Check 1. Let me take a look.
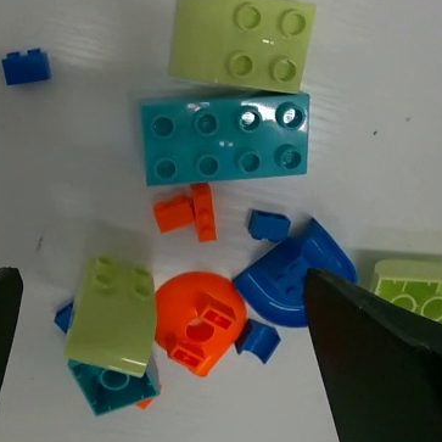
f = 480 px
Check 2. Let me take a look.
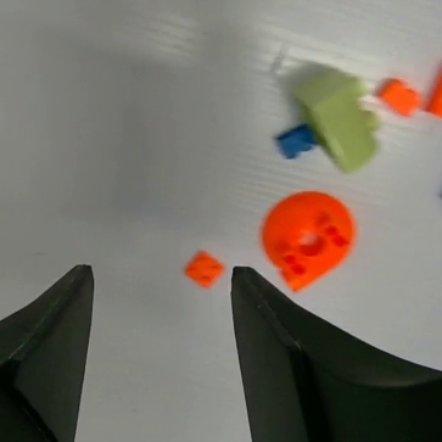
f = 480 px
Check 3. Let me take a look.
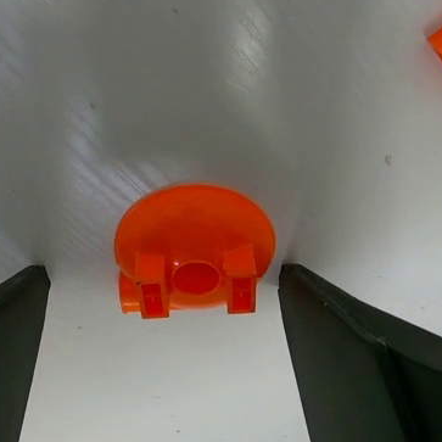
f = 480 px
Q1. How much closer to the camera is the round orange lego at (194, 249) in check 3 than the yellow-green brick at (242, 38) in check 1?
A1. 3.8 centimeters

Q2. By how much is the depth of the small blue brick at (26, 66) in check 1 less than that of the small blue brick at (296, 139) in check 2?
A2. 4.6 centimeters

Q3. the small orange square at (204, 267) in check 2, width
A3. 1.8 centimeters

